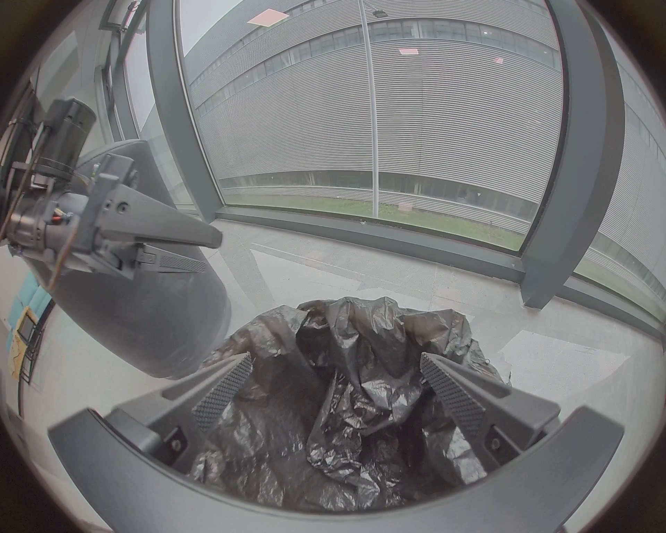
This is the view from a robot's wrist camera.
Operator: Farther one, the surface at (235, 208) or the surface at (198, 255)? Answer in JSON.
Robot: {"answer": "surface at (235, 208)"}
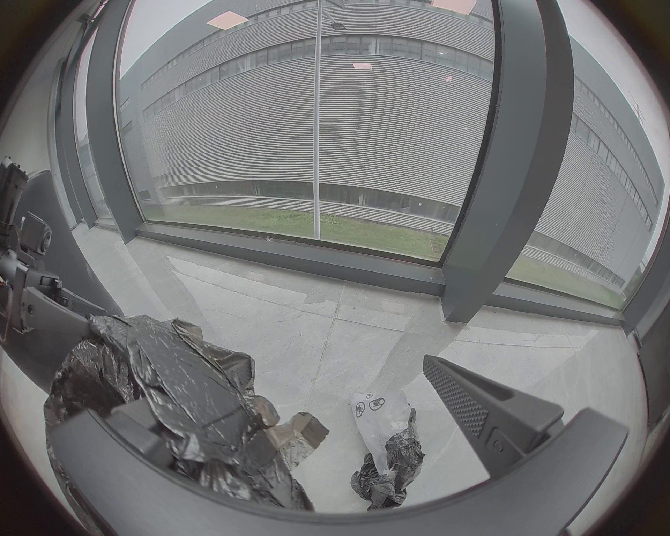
Operator: Farther one, the surface at (194, 164) or the surface at (365, 114)? Answer in JSON.
Robot: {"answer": "surface at (194, 164)"}
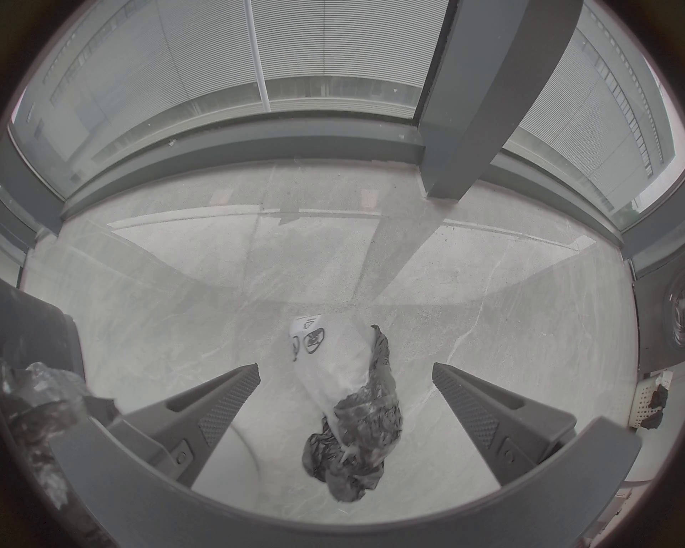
Operator: Farther one, the surface at (297, 180) or the surface at (287, 253)? Answer in JSON.
Robot: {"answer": "surface at (297, 180)"}
